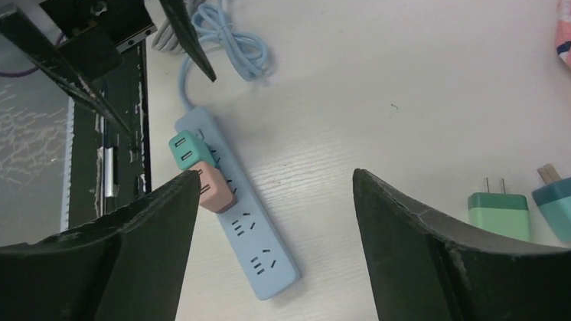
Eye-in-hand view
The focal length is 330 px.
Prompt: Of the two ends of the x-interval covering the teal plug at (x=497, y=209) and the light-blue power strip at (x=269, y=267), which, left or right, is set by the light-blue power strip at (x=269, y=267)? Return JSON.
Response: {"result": "left"}

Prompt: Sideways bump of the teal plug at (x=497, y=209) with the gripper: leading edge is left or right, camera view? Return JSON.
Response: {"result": "right"}

